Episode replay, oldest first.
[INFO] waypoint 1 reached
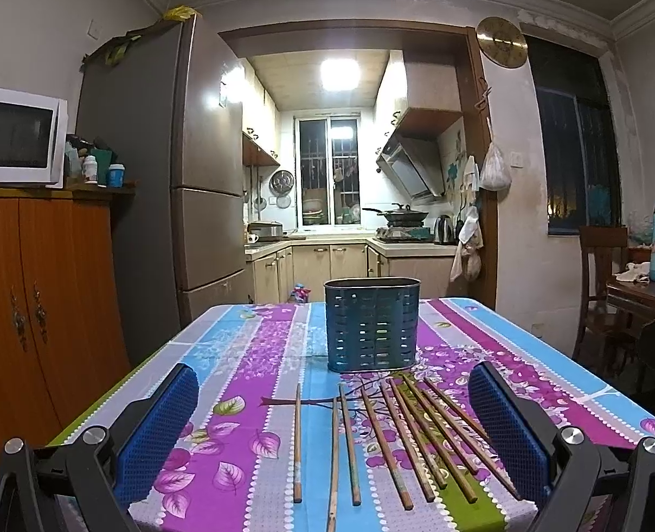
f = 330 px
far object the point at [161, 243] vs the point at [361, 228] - The point at [361, 228].
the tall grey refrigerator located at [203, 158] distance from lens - 1133 mm.
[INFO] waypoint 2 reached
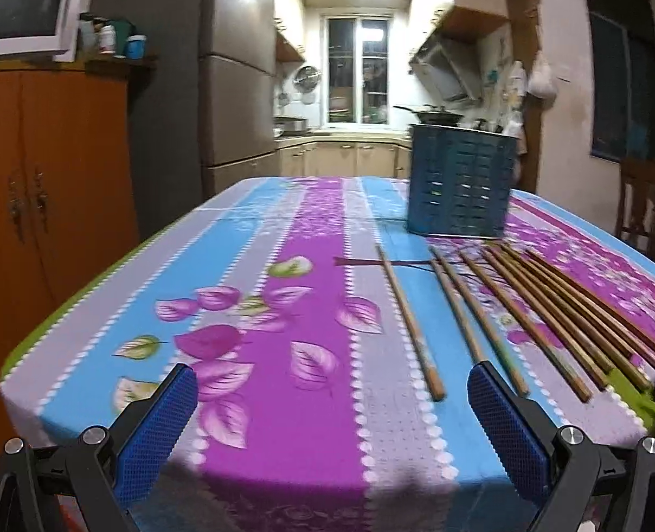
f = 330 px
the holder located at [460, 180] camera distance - 380 mm.
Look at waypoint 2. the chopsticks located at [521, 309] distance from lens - 249 mm.
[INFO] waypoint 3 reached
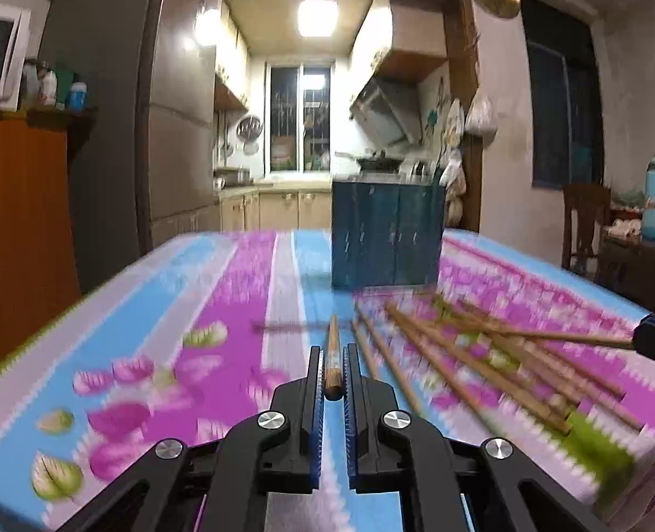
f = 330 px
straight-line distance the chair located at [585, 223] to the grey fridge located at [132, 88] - 2367 mm.
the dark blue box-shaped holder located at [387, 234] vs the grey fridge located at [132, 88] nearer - The dark blue box-shaped holder.
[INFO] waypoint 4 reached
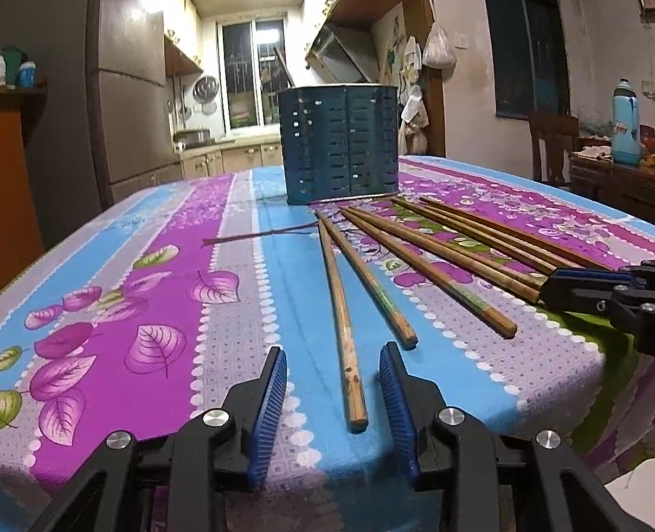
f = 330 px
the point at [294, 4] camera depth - 2800 mm.
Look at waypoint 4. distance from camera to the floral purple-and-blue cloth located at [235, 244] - 281 mm.
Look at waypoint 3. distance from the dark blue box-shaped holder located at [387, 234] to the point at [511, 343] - 193 mm.
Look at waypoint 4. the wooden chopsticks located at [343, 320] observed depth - 157 mm.
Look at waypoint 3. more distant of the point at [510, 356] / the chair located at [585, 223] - The chair located at [585, 223].
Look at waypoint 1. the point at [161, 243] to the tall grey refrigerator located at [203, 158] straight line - 349 mm.
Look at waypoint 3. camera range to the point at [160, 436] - 166 mm.
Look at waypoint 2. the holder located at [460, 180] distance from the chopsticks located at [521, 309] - 194 mm.
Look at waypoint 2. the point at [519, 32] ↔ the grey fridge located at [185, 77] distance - 1691 mm.
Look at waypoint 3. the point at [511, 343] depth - 273 mm.
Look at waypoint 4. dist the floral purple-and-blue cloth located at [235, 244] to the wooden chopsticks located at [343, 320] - 158 mm.
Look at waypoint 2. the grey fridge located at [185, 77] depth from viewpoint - 824 mm.
